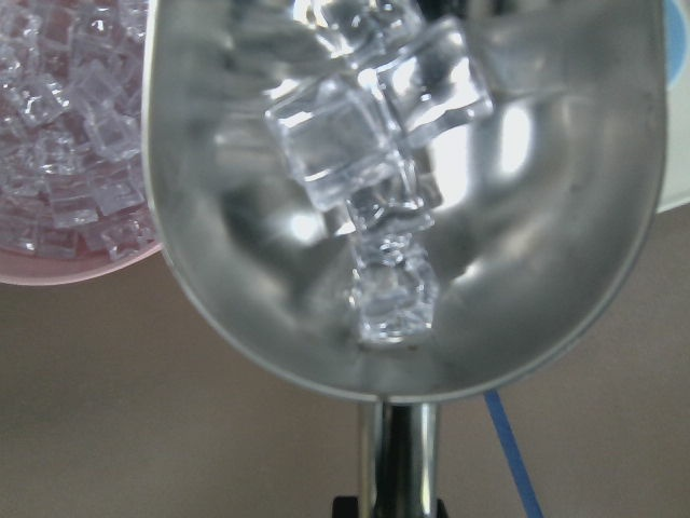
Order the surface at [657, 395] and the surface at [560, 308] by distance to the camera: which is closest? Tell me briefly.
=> The surface at [560, 308], it seems.
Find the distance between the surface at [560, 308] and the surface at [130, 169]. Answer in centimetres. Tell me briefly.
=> 24.1 cm or so.
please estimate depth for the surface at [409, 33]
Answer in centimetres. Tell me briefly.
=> Looks like 12.5 cm.
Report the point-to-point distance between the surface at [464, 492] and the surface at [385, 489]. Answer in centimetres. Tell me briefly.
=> Just about 26.0 cm.
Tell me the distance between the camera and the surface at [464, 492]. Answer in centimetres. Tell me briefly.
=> About 32.8 cm.
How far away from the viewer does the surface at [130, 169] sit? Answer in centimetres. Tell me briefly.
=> Roughly 27.2 cm.
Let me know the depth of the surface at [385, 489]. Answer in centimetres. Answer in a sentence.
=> I'd say 10.1 cm.
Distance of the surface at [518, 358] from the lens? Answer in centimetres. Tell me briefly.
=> Roughly 10.2 cm from the viewpoint.
